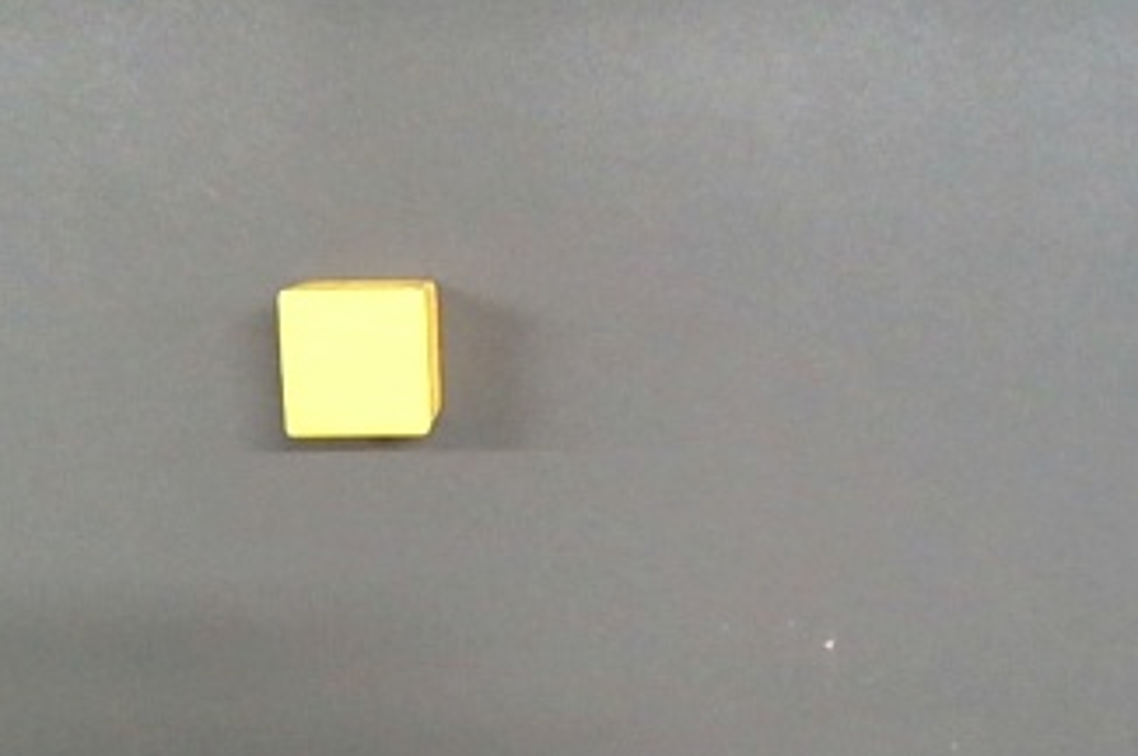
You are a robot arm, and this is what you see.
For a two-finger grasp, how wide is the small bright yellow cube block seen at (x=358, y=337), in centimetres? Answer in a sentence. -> The small bright yellow cube block seen at (x=358, y=337) measures 5.3 cm across.
